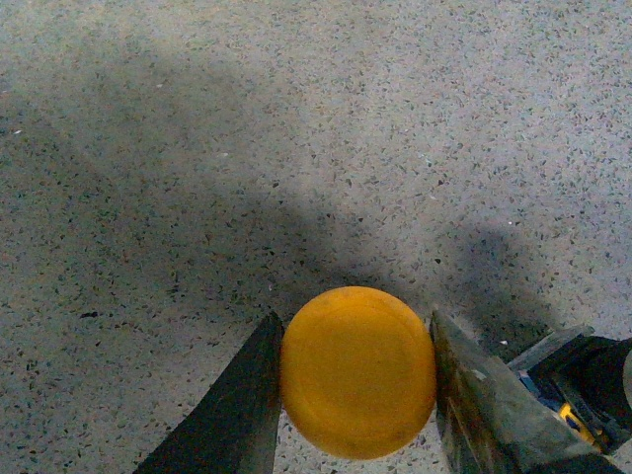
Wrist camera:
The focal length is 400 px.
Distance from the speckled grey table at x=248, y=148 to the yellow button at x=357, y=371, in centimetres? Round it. The distance is about 14 cm.
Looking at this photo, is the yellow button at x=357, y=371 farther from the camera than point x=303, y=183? Nope
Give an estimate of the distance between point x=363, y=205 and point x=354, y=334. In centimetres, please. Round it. 11 cm
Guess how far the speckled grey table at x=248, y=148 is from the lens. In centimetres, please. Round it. 20 cm, roughly.
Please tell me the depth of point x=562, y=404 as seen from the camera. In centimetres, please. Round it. I'd say 13 cm.
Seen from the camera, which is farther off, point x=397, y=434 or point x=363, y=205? That's point x=363, y=205.
